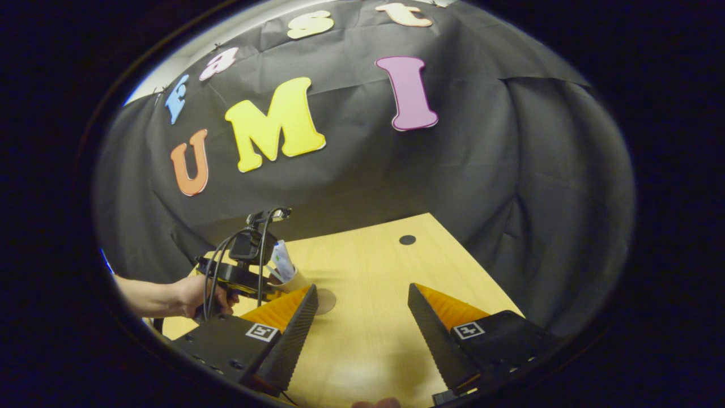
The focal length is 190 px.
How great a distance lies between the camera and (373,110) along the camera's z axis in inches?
18.74

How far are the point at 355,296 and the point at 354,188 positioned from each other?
373 millimetres

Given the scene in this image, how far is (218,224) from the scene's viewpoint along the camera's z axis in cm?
61.0

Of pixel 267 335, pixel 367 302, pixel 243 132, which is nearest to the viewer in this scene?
pixel 267 335

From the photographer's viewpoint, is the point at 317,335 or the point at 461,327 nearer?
the point at 461,327

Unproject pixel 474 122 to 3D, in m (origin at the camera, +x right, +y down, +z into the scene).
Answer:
(0.379, -0.338, 0.472)

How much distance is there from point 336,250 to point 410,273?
25.4 cm

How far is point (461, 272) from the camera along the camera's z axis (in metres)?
0.37

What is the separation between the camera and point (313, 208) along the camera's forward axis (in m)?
0.61

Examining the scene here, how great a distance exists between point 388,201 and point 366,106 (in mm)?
366

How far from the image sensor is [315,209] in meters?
0.62

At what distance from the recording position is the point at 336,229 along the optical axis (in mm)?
659

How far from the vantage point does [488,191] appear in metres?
0.57

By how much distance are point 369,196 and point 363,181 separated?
0.217 ft

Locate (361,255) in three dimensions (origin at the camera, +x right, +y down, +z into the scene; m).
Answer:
(-0.006, 0.153, 0.511)

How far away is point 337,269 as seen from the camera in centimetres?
47.2

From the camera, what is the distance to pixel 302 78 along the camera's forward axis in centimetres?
42.9

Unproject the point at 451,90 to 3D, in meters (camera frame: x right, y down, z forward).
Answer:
(0.293, -0.446, 0.429)

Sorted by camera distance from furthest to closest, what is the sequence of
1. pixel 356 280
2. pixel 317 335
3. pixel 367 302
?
pixel 356 280
pixel 367 302
pixel 317 335

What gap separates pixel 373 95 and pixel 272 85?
1.183 feet

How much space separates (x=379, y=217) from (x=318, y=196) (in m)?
0.23

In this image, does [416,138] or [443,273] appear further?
[416,138]

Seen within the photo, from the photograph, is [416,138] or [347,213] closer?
[416,138]
